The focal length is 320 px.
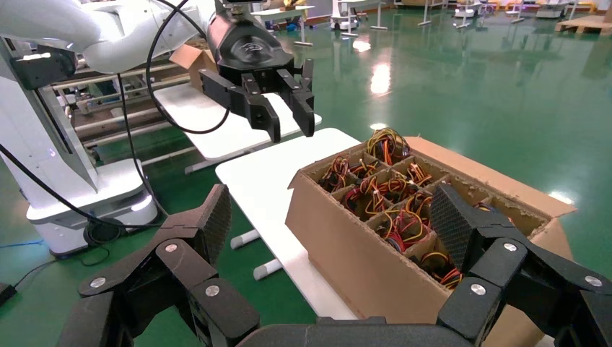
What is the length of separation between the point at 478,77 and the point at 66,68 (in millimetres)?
4074

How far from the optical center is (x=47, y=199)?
1500 millimetres

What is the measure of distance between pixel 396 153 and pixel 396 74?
368.1 centimetres

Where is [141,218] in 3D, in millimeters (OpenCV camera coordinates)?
(-931, 233, 1749)

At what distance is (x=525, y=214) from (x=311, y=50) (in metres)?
5.257

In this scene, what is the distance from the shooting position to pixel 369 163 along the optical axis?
0.697m

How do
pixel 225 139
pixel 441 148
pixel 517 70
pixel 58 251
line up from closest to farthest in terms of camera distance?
pixel 441 148, pixel 225 139, pixel 58 251, pixel 517 70

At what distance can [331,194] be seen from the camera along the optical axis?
0.612m

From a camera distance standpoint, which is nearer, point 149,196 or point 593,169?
point 149,196

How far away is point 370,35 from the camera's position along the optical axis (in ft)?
20.454

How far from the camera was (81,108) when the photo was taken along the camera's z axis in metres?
2.078

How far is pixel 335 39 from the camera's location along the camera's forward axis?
602.6cm

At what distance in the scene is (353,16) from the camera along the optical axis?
6.486 m

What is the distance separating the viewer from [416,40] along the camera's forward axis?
5.660 meters

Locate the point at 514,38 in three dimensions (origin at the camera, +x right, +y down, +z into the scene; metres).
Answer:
(3.609, -2.423, 5.469)

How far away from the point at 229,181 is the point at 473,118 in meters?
2.568

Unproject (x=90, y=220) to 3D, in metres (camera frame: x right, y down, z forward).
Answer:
(-1.094, 0.220, 1.565)

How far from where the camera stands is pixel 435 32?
624.9 centimetres

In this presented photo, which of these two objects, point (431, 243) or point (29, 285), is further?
point (29, 285)

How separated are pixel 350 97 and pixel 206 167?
6.003 ft

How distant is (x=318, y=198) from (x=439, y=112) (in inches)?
109.98

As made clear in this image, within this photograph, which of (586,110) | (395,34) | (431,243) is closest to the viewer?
(431,243)

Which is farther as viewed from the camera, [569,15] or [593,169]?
[569,15]
